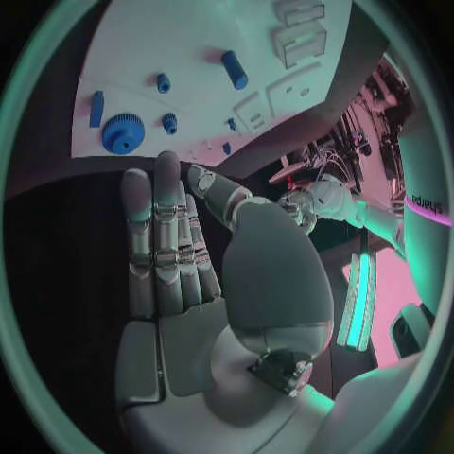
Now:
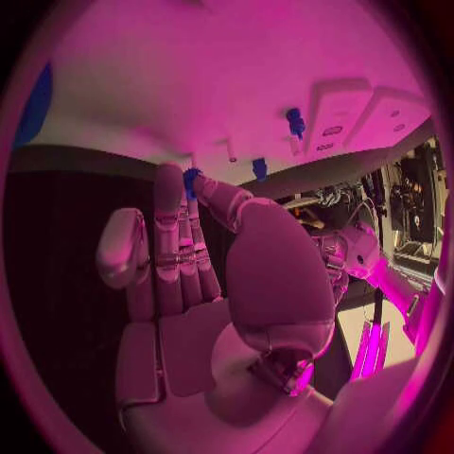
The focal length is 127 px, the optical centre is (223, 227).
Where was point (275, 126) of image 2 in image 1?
[225, 128]
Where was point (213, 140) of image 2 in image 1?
[198, 143]
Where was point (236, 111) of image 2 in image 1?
[205, 130]
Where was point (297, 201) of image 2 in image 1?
[286, 169]
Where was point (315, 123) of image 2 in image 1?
[243, 119]
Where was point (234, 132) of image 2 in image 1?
[206, 137]
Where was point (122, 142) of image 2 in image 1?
[159, 153]
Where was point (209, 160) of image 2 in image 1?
[198, 152]
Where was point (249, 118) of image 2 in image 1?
[211, 130]
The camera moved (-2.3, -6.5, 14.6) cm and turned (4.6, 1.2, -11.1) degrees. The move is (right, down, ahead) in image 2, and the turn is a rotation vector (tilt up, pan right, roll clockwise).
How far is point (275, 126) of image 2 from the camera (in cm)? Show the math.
Match in image 1: (225, 128)
Lens distortion: too large to triangulate
Estimated depth ~ 10.4 cm
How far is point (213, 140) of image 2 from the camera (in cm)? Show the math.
Match in image 1: (198, 143)
Lens distortion: too large to triangulate
Estimated depth ~ 11.4 cm
